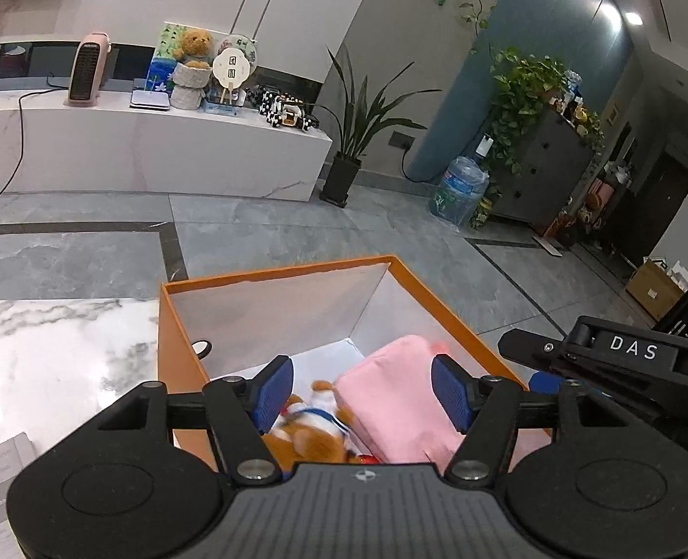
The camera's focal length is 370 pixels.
[INFO] excess range of point (x=527, y=102) relative to point (x=248, y=296): 1.6 m
[INFO] distance camera to point (x=628, y=300): 2.8 m
[INFO] deeper object, point (x=64, y=258) vs point (x=291, y=104): point (x=291, y=104)
[INFO] point (x=500, y=314) observed depth: 1.5 m
[INFO] Distance (point (x=500, y=314), point (x=248, y=296)): 1.4 m
[INFO] est. distance point (x=64, y=258) to point (x=527, y=102): 2.4 m
[INFO] point (x=243, y=134) distance from viewpoint: 1.2 m
